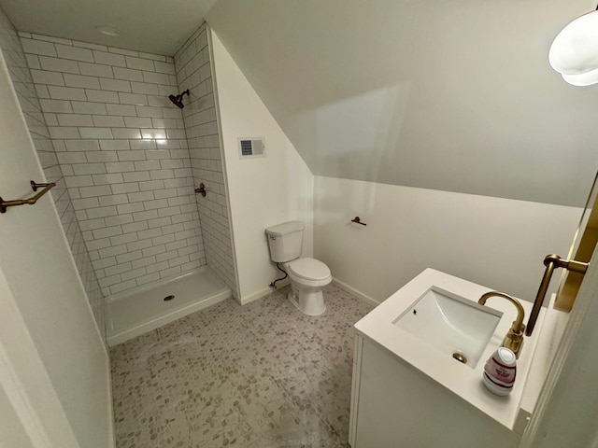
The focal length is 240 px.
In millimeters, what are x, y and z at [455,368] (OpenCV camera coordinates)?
(515, 475, 781)

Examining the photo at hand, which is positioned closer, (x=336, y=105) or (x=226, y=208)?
(x=336, y=105)

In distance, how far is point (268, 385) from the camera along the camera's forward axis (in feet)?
4.79

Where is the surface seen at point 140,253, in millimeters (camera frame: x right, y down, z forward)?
(-1521, 283, 2279)

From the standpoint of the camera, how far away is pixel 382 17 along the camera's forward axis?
940mm

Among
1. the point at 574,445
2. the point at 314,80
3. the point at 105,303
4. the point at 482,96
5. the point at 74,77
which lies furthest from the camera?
the point at 105,303

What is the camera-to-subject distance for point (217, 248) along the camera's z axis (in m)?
2.36

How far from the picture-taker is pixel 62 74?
1690 mm

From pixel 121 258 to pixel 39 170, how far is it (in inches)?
50.2

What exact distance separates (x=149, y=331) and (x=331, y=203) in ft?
6.14

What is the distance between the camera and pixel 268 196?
211cm

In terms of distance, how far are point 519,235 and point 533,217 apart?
11 centimetres

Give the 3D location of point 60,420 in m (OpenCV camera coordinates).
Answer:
(-0.64, 0.53, 0.63)

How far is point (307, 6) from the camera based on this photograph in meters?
1.05

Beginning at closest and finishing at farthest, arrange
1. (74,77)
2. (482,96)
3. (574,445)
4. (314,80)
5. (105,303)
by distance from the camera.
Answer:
(574,445) → (482,96) → (314,80) → (74,77) → (105,303)

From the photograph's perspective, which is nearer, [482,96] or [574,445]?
[574,445]

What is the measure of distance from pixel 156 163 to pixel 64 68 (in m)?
0.83

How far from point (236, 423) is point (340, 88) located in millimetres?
1912

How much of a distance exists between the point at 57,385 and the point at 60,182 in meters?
1.56

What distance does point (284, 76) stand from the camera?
1.50 metres

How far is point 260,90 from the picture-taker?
5.77 ft

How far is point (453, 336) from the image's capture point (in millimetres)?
1104

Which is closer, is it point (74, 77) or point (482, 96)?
point (482, 96)
